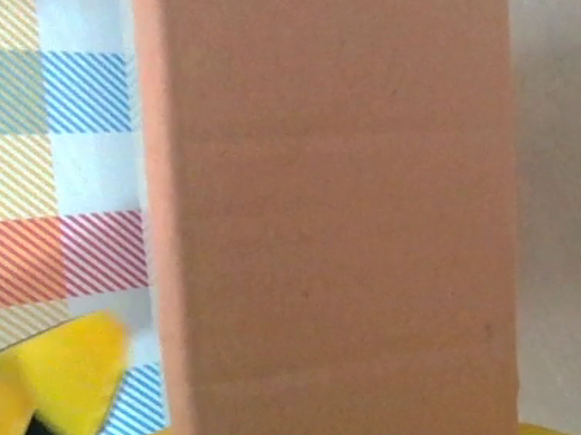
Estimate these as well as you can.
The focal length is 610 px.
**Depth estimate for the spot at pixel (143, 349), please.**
0.699 m

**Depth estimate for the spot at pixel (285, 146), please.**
0.066 m

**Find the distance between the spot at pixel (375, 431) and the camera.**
0.069 m

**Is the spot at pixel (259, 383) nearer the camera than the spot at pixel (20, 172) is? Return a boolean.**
True

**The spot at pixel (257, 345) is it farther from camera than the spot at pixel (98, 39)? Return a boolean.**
False

